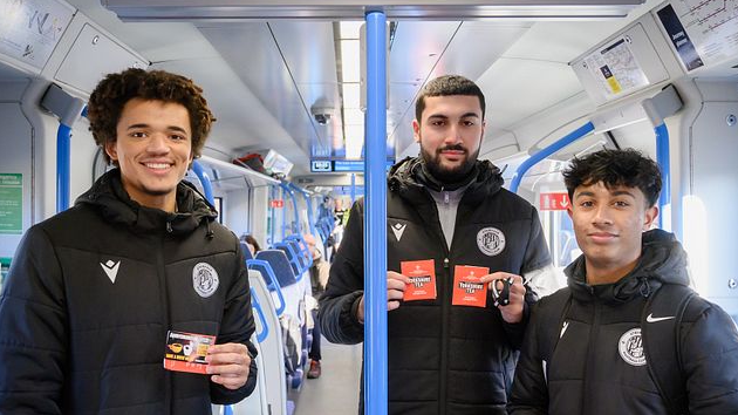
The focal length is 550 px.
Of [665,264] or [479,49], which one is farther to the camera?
[479,49]

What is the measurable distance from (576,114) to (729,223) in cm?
245

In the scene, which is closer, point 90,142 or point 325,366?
point 90,142

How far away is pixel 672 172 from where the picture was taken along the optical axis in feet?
9.46

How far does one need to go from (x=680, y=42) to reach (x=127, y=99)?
8.22ft

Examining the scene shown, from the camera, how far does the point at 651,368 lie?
143cm

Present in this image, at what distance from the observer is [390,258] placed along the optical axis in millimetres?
1811

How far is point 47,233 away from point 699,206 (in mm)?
2945

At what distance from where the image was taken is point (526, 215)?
6.08 ft

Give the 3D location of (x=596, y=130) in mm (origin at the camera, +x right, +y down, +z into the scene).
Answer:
(1384, -466, 3292)

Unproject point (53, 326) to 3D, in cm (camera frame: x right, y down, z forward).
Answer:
(-83, 31, 149)

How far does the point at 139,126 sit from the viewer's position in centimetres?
167

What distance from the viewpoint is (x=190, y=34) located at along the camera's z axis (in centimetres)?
362

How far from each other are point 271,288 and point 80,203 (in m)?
3.56

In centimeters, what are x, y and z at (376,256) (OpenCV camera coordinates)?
(2, 9, 108)

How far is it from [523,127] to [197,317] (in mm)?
5379

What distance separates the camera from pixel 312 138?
8643 millimetres

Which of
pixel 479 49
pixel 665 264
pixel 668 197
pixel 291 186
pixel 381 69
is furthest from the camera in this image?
pixel 291 186

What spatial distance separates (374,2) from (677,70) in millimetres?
2300

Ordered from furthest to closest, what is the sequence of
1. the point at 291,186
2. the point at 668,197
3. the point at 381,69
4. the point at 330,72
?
the point at 291,186
the point at 330,72
the point at 668,197
the point at 381,69

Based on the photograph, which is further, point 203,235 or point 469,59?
point 469,59

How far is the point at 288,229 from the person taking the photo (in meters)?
15.2

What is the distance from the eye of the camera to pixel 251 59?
420 centimetres
